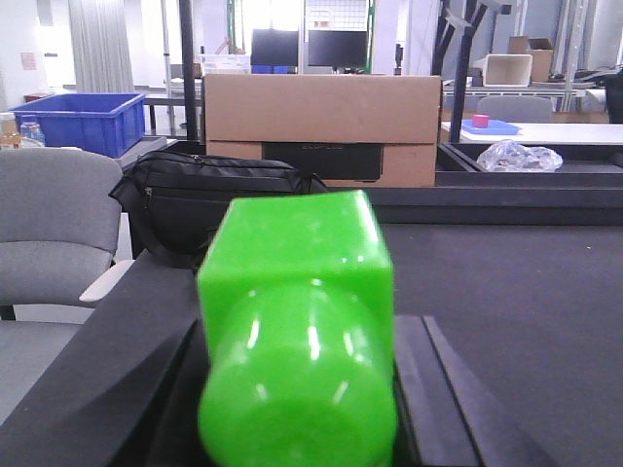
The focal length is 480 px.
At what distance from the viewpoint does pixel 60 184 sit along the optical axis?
1194mm

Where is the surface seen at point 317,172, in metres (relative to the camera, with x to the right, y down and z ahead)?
(0.034, -0.079, 0.950)

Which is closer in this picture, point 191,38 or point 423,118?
point 423,118

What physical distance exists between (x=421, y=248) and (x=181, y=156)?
17.57 inches

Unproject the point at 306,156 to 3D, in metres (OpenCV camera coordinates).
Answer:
(0.011, -0.111, 0.941)

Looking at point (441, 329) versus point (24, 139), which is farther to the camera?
point (24, 139)

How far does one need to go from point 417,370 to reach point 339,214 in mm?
35

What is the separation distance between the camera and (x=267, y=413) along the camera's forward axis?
73 millimetres

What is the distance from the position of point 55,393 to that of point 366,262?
51.6cm

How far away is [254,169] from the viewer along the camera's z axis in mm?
824

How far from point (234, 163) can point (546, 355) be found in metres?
0.538

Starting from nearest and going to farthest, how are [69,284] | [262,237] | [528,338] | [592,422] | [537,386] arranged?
[262,237] → [592,422] → [537,386] → [528,338] → [69,284]

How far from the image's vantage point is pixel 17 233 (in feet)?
4.012

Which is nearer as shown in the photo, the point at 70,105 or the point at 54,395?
the point at 54,395

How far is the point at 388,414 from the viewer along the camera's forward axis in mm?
77

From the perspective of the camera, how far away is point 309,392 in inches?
2.88

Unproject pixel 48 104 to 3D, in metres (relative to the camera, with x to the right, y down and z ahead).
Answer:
(-0.853, -0.365, 1.639)

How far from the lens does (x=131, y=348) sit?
569mm

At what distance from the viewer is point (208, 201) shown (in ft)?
2.602

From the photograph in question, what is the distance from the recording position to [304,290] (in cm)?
8.5

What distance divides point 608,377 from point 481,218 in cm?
46.8

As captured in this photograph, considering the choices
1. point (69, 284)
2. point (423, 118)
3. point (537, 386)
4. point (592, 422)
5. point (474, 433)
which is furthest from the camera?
point (69, 284)
